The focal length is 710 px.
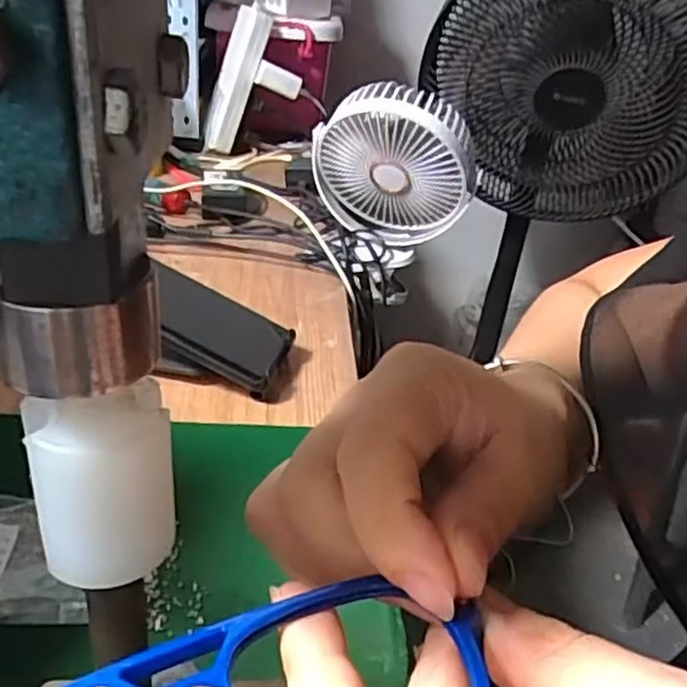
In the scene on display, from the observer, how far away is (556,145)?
1030 mm

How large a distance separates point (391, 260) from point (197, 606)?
0.42m

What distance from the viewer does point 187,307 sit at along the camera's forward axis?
0.53 metres

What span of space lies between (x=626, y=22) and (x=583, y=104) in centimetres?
10.5

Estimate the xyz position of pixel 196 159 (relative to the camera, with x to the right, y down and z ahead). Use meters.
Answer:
(-0.192, -0.239, 0.925)

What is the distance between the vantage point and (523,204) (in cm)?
108.3

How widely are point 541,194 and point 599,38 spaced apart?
0.817ft

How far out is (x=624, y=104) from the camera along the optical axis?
0.93 m

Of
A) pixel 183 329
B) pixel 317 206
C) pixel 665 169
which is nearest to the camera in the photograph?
pixel 183 329

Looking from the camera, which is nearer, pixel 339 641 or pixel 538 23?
pixel 339 641

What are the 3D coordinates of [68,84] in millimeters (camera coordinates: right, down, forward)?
(-36, -34, 94)

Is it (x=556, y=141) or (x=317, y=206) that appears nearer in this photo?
(x=317, y=206)

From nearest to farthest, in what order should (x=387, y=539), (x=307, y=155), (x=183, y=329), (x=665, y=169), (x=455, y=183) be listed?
(x=387, y=539)
(x=183, y=329)
(x=455, y=183)
(x=307, y=155)
(x=665, y=169)

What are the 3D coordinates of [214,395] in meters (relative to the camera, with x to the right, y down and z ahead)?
(-0.090, 0.036, 0.494)

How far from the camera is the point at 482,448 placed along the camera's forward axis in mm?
190

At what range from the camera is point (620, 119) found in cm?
94.4

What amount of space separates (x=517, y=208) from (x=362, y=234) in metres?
0.47

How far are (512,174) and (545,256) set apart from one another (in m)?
0.44

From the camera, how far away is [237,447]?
447 millimetres

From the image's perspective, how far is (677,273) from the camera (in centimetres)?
30.9

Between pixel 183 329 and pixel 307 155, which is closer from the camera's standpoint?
pixel 183 329

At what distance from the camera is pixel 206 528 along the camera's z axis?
1.276 ft

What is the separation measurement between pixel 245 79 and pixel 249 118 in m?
0.05
